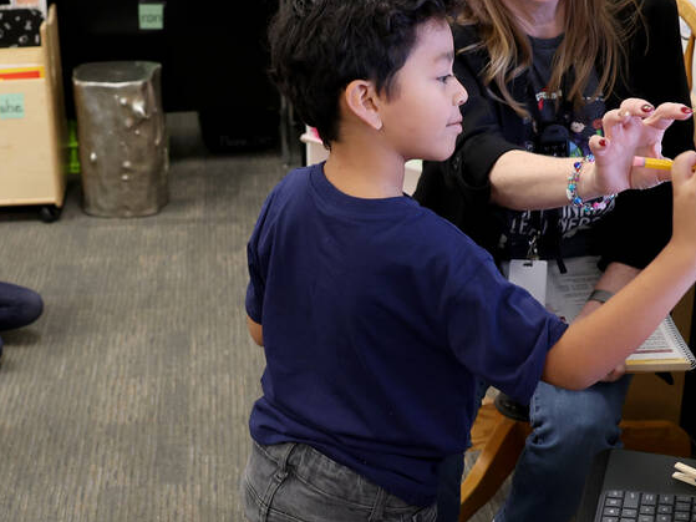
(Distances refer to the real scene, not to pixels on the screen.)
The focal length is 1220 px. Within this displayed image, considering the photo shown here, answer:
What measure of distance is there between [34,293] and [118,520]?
1.11m

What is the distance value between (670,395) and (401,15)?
1416 millimetres

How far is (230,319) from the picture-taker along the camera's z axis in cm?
352

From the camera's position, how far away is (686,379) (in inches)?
102

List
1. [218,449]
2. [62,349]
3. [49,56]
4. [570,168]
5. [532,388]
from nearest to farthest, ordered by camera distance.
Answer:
1. [532,388]
2. [570,168]
3. [218,449]
4. [62,349]
5. [49,56]

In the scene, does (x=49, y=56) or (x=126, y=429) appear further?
(x=49, y=56)

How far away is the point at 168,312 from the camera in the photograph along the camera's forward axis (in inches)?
142

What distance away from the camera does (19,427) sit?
2.99 meters

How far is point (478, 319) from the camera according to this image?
1.21 m

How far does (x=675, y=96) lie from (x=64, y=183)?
2.97 meters

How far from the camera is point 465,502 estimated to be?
2.26 meters

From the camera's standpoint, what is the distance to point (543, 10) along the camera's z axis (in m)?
1.73

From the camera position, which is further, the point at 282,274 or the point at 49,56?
the point at 49,56

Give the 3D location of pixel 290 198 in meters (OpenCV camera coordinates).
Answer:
(-0.06, -0.07, 1.38)

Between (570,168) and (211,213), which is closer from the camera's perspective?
(570,168)

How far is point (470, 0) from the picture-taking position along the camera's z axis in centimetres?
170

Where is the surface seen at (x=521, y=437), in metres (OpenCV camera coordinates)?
(0.33, 0.33, 2.26)

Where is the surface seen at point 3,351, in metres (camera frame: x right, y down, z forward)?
(-0.93, 0.25, 3.36)

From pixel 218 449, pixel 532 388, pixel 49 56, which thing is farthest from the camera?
pixel 49 56

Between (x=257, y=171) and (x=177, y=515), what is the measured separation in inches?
95.2

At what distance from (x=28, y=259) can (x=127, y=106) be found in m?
0.64

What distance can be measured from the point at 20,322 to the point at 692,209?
105 inches

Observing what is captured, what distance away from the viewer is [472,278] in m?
1.22
